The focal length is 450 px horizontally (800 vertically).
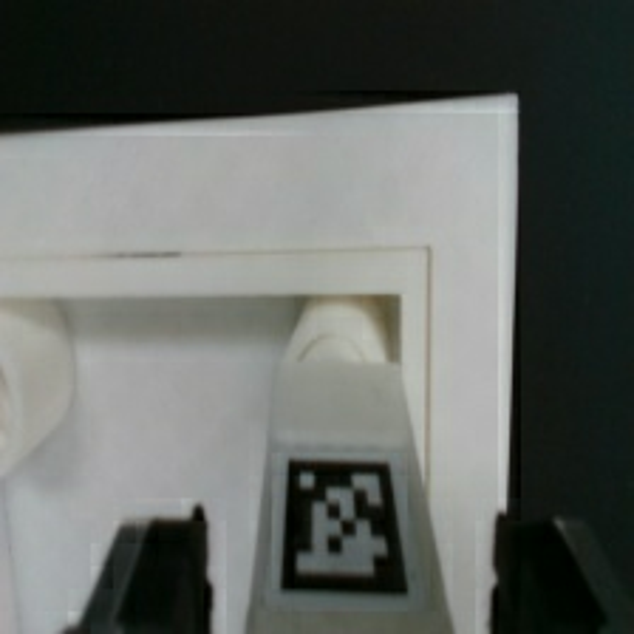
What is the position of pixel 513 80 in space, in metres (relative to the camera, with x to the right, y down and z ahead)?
(0.058, -0.039, 0.135)

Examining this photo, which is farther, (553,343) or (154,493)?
(154,493)

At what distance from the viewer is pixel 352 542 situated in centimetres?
7.6

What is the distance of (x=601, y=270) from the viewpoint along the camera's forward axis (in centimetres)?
13.8

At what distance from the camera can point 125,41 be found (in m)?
0.15

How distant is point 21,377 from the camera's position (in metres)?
0.14

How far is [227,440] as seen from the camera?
0.525ft

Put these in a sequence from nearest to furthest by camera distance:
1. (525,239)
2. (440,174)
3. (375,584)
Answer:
(375,584)
(440,174)
(525,239)

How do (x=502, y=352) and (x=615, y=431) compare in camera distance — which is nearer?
(x=502, y=352)

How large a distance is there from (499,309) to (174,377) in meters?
0.11

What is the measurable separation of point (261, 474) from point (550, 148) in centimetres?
11.2

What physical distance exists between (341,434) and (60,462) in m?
0.13

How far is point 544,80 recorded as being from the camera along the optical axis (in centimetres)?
13.4

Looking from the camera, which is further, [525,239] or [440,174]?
[525,239]

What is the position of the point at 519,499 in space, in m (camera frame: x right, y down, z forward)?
(0.067, 0.036, 0.151)

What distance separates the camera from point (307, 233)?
121mm

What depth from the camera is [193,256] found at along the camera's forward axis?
12.6 centimetres

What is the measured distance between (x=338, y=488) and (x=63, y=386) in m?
0.12

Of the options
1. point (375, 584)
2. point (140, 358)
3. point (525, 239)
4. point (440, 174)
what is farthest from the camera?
point (140, 358)

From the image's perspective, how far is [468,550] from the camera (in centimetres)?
12.6

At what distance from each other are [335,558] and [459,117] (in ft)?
0.23

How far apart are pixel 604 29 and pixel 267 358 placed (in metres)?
0.12

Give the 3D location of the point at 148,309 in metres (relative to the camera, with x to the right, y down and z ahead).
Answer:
(-0.061, 0.000, 0.157)
